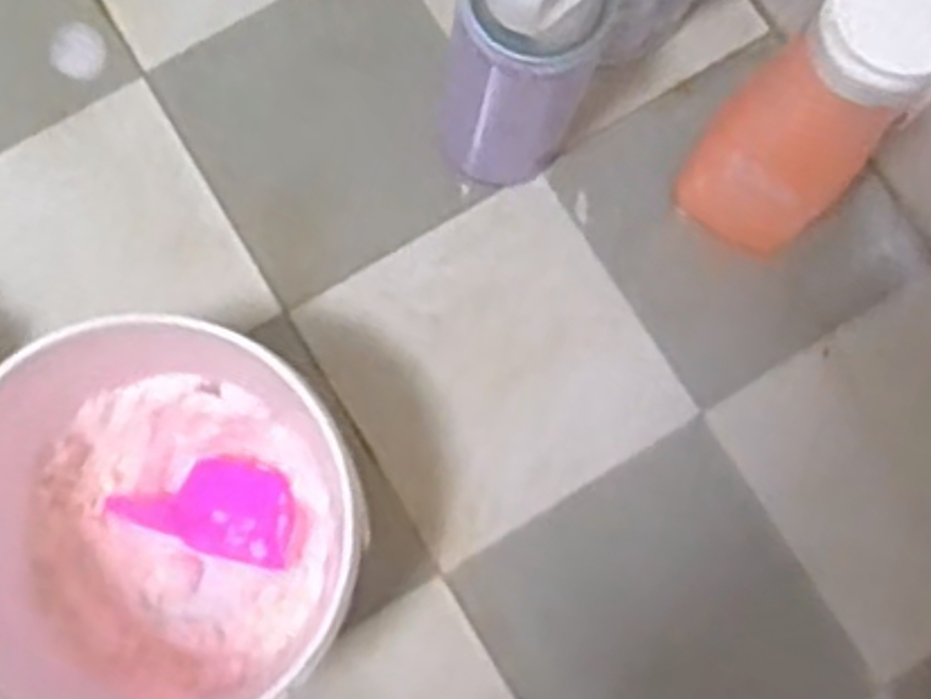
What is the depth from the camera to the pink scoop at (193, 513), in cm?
60.6
